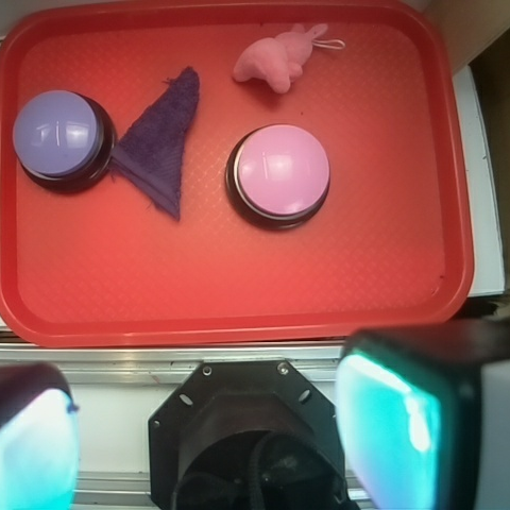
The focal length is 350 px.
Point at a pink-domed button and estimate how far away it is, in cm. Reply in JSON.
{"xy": [279, 172], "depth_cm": 27.3}
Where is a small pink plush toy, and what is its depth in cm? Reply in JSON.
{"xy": [277, 57], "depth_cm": 27.4}
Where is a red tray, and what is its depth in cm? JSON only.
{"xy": [207, 298], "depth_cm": 29.8}
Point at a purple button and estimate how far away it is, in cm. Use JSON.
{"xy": [57, 137], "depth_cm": 27.9}
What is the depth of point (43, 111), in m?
0.281
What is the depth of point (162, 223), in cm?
30.2
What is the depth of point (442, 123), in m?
0.306
